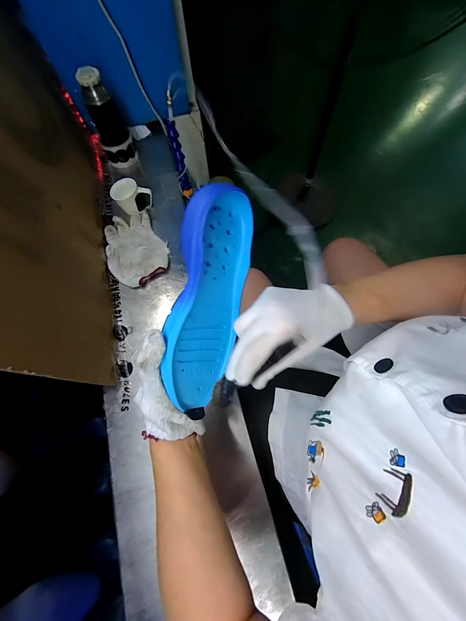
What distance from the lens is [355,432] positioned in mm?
211

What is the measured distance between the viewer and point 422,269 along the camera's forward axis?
1.015 ft

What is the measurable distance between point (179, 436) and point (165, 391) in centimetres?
5.7

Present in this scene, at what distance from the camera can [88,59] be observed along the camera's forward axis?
539mm

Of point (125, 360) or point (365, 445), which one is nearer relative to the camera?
point (365, 445)

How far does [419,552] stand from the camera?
5.51 inches

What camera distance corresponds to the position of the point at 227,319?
0.33 m

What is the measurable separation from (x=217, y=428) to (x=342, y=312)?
33.2cm

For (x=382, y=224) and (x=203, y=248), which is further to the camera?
(x=382, y=224)

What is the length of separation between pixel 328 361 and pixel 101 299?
0.44 m

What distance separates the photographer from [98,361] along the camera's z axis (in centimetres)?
44.5

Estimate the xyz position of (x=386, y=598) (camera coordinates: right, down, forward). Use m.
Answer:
(0.082, 0.154, 0.135)

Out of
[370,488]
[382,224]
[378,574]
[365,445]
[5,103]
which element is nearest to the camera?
[378,574]

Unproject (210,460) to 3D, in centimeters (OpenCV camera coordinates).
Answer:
(-4.1, 26.5, 44.6)

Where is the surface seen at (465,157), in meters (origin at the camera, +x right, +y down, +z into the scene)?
(1.618, -1.062, 1.755)

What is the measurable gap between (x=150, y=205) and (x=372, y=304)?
0.56 m

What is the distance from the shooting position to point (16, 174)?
0.35 m

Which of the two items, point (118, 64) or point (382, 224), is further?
point (382, 224)

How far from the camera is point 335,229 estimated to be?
1.48 m

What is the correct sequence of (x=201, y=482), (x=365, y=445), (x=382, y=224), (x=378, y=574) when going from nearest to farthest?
(x=378, y=574) → (x=365, y=445) → (x=201, y=482) → (x=382, y=224)

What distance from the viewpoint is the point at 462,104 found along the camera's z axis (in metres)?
1.77

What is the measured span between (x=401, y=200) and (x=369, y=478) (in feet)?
7.12

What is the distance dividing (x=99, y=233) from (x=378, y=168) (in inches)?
79.70
